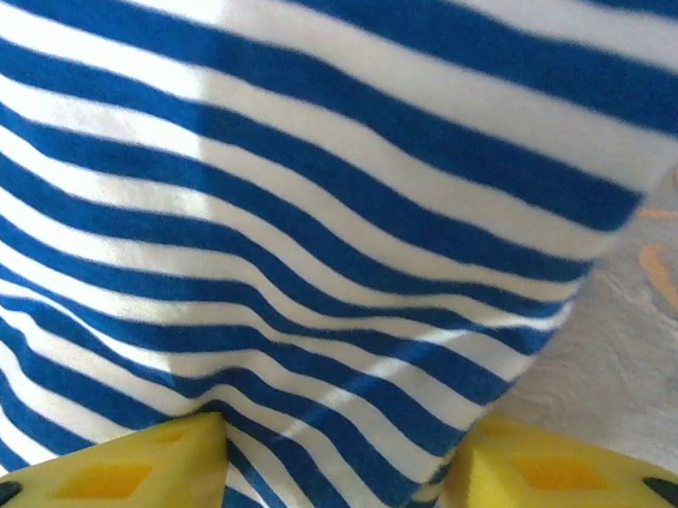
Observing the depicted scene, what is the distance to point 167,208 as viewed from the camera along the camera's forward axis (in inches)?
3.03

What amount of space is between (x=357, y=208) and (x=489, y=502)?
0.151 feet

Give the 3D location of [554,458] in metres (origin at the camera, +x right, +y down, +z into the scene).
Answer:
(0.033, 0.031, 0.072)

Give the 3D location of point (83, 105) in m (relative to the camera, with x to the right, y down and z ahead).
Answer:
(-0.042, -0.025, 0.075)

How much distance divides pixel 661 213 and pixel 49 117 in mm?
101

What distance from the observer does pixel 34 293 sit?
89 millimetres

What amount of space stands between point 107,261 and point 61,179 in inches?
0.63

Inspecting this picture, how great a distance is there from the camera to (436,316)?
7.9 centimetres

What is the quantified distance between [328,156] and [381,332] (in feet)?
0.101

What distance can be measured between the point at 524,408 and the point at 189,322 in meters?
0.064

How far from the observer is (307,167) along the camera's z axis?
0.237ft

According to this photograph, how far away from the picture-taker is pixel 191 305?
8.1 cm

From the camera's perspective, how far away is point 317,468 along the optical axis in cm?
8.8

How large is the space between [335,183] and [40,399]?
7.5 cm

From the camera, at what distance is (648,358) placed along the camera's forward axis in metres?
0.082

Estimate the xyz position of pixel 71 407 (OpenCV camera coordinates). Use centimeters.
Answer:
(-5.3, 3.1, 9.1)

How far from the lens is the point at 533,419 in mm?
90

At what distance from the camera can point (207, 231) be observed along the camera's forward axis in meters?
0.078
